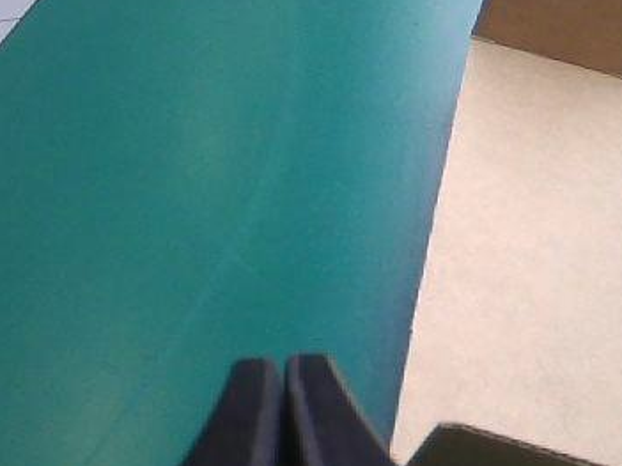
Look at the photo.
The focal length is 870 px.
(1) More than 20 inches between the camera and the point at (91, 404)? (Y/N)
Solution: N
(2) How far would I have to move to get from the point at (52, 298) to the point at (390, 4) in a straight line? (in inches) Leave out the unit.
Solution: 11.4
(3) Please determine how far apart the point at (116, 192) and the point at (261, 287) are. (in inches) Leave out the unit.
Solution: 3.9
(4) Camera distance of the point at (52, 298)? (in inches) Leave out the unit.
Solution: 14.7
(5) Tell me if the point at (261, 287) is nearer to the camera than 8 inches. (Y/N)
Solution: N
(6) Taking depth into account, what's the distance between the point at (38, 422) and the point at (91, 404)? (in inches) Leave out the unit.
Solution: 0.8
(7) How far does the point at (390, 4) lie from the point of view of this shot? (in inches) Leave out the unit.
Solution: 21.4
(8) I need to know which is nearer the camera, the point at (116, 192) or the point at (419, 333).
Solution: point at (419, 333)
